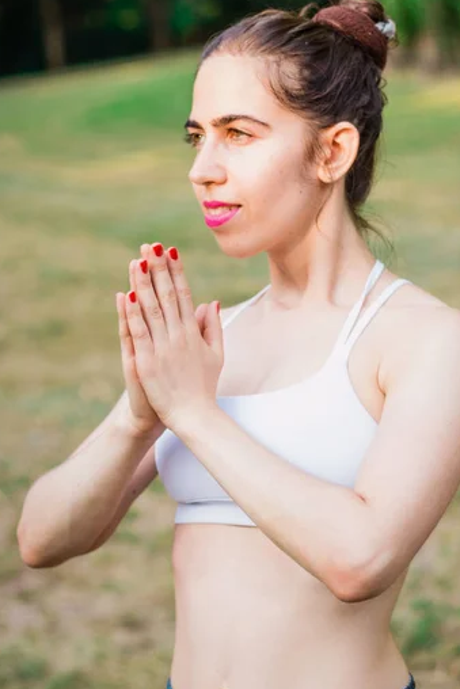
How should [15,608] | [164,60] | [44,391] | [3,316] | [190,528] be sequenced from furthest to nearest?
[164,60] > [3,316] > [44,391] > [15,608] > [190,528]

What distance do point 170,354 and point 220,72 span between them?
0.51 metres

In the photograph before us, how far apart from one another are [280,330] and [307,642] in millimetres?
549

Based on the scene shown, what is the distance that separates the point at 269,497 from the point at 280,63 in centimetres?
75

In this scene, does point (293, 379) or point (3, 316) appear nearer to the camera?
point (293, 379)

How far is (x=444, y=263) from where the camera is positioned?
10.3 meters

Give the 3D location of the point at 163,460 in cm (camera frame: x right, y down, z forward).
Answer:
(-11, 20, 193)

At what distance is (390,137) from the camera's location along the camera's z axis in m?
14.5

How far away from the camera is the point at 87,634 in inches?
178

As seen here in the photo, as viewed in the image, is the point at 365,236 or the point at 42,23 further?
the point at 42,23

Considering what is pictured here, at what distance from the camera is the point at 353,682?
1.74 m

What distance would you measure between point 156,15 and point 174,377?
97.0 ft

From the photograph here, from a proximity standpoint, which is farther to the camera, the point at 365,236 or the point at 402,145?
the point at 402,145

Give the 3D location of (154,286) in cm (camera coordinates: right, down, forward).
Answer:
(-11, -9, 170)

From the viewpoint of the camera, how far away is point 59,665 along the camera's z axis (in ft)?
14.0

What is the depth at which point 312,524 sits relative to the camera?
1521 mm

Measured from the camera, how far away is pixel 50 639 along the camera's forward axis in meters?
4.49

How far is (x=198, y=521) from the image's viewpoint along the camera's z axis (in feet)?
6.06

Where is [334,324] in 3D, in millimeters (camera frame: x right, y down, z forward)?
(174, -33, 1904)

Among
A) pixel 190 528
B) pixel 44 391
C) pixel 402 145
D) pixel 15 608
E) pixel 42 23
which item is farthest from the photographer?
pixel 42 23

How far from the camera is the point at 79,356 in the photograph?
28.0 ft

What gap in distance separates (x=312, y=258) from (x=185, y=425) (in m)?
0.47

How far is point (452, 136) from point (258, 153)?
43.1ft
